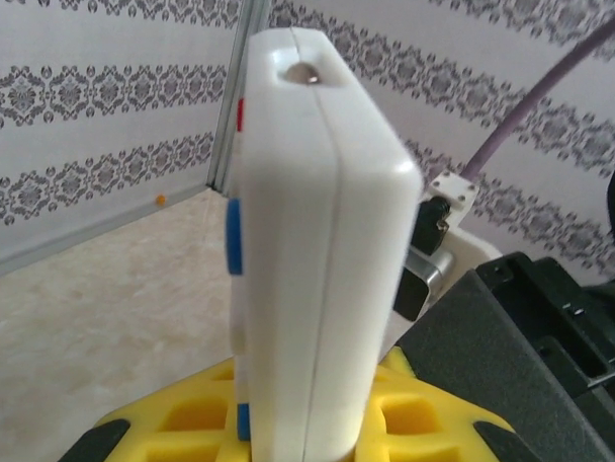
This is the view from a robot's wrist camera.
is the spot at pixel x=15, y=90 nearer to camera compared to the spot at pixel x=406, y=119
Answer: yes
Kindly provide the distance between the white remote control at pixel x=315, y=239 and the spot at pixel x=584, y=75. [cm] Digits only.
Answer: 66.7
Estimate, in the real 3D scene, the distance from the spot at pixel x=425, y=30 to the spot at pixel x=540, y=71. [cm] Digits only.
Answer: 17.6
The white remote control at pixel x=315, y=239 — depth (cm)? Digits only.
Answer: 4.1
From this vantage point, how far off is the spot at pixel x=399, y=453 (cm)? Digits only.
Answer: 5.8
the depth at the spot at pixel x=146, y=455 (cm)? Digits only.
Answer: 5.4
